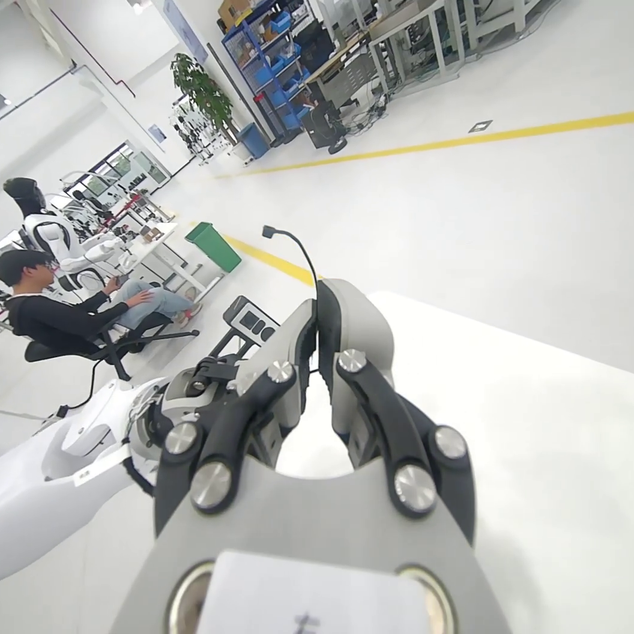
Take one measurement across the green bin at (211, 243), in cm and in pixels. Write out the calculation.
Actual span ≈ 49.6 cm
Edge pixels: (194, 228), (237, 264)
Span in the image = √((237 - 194)² + (264 - 228)²) = 56 px
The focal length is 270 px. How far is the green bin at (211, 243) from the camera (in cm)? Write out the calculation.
Depth = focal length × actual span / span in the image = 270 × 49.6 / 56 = 239.1 cm
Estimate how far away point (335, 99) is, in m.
3.505
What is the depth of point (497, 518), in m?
0.274
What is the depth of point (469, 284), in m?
1.224
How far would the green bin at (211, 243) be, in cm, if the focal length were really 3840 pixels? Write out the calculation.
Depth = focal length × actual span / span in the image = 3840 × 49.6 / 56 = 3401.1 cm
